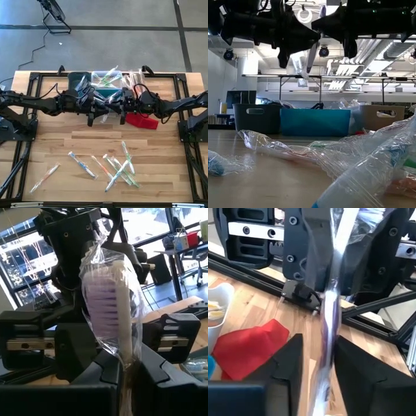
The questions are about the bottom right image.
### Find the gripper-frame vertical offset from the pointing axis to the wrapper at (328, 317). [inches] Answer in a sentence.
The up/down move of the end effector in its own frame that lines it up with the wrapper at (328, 317) is 0.9 inches up.

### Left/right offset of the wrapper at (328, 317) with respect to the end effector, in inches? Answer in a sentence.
To be in line with the wrapper at (328, 317), the fingertips should slide 0.1 inches right.

